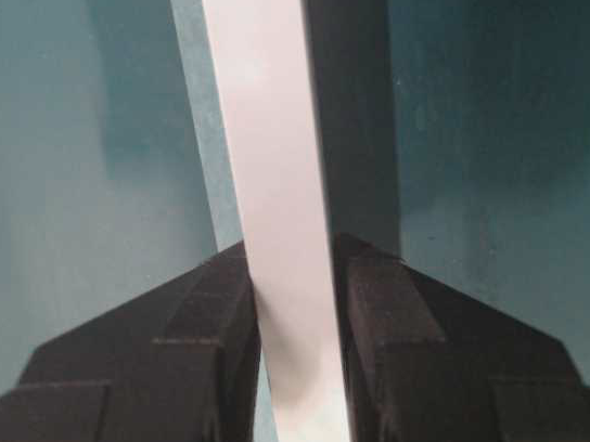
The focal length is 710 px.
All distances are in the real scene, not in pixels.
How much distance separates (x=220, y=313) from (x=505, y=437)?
0.043 meters

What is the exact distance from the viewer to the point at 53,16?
142mm

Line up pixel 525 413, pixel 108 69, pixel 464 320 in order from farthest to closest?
pixel 108 69 → pixel 464 320 → pixel 525 413

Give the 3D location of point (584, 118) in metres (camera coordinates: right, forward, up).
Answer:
(0.063, 0.154, 0.022)

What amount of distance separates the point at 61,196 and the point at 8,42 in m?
0.036

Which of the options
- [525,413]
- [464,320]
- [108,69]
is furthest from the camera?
[108,69]

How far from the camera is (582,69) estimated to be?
0.148 m

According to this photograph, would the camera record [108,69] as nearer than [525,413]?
No

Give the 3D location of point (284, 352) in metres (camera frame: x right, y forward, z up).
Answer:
(-0.002, 0.129, -0.024)

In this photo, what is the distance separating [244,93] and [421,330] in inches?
1.79

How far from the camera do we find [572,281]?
173 mm

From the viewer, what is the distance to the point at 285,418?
13.5 cm

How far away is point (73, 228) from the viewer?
6.55 inches

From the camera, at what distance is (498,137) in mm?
156

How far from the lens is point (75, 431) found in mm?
71

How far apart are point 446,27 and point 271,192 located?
0.187 feet

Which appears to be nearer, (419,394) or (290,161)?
(419,394)

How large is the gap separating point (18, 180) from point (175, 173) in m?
0.035

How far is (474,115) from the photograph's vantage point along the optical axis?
0.154 meters

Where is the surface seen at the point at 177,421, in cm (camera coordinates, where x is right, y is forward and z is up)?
(-1.2, 7.2, -2.1)

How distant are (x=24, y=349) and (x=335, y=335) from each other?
0.098 meters

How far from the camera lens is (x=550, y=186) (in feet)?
0.530

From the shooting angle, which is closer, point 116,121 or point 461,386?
point 461,386
